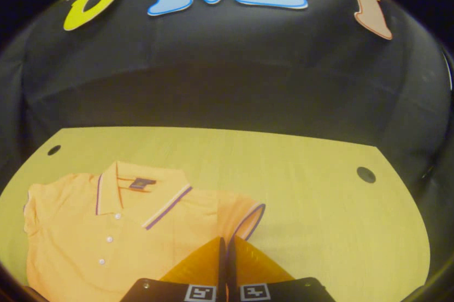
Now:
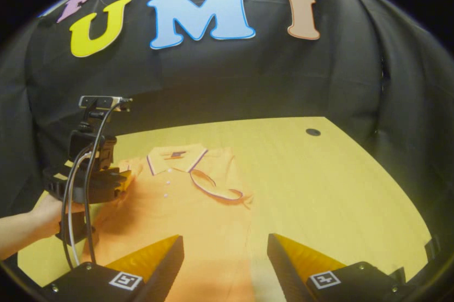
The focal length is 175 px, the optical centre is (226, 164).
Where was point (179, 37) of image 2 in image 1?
[187, 0]
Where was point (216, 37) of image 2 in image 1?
[242, 1]
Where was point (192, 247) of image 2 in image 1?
out of view
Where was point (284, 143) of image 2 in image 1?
[325, 193]
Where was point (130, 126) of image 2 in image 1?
[108, 118]
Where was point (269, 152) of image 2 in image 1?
[297, 211]
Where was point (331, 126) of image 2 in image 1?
[385, 164]
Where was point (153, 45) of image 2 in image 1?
[151, 11]
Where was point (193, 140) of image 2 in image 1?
[177, 160]
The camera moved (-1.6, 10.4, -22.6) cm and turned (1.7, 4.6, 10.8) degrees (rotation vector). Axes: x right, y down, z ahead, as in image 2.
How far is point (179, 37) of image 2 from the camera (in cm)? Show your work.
Match in image 1: (187, 0)
Lens distortion: too large to triangulate
Estimated depth ≈ 42.9 cm
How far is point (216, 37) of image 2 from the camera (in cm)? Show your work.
Match in image 1: (242, 1)
Lens distortion: too large to triangulate
Estimated depth ≈ 43.7 cm
